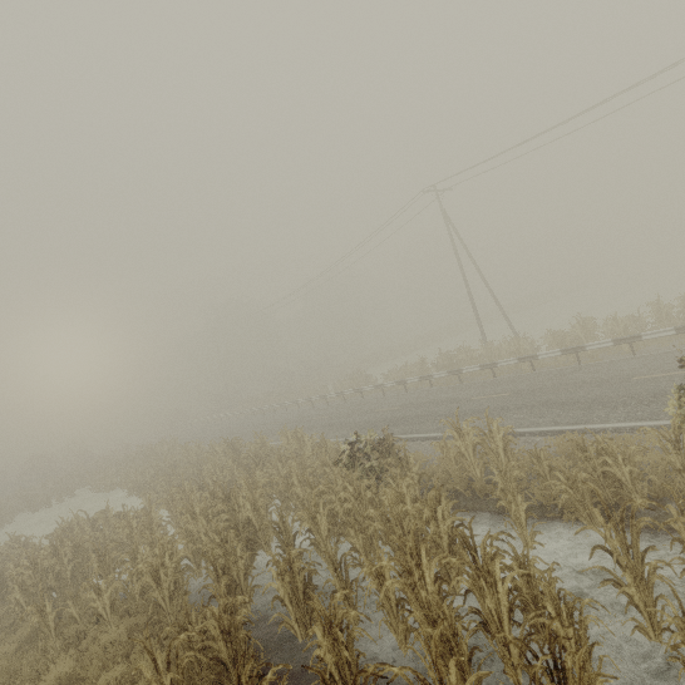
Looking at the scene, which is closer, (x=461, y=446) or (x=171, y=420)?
(x=461, y=446)

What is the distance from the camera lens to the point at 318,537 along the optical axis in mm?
8619

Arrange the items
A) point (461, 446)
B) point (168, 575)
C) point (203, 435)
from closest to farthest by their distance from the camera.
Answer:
point (168, 575) → point (461, 446) → point (203, 435)

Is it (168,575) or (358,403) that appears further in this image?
(358,403)

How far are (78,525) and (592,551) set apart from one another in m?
17.8

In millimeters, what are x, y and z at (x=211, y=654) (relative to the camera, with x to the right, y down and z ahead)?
(-2073, 4919, 6196)

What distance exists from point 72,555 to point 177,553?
5678mm

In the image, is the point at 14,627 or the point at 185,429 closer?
the point at 14,627

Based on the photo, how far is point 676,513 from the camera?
5.52 metres

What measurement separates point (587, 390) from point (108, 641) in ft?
48.0

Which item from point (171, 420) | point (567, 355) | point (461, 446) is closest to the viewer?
point (461, 446)

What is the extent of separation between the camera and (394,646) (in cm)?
626
